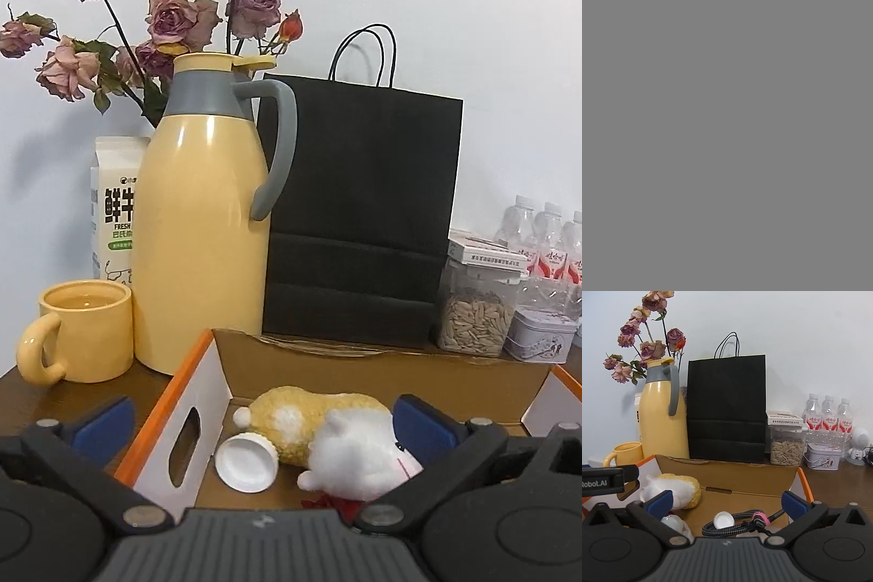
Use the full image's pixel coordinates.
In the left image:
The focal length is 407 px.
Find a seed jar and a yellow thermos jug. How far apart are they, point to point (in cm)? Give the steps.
Seed jar: pixel (476, 310), depth ≈ 47.5 cm
Yellow thermos jug: pixel (203, 218), depth ≈ 34.5 cm
Gap in the image plane ≈ 33.9 cm
Depth gap = 47.5 − 34.5 = 13.0 cm
Straight-line distance = √(gap in the image plane² + depth gap²) = √(33.9² + 13.0²) = 36.3 cm
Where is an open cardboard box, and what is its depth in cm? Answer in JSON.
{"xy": [376, 370], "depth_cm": 32.9}
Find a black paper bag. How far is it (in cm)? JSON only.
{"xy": [359, 207], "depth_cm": 47.4}
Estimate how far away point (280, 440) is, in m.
0.254
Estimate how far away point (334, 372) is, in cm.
33.3
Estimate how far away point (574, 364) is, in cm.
47.9
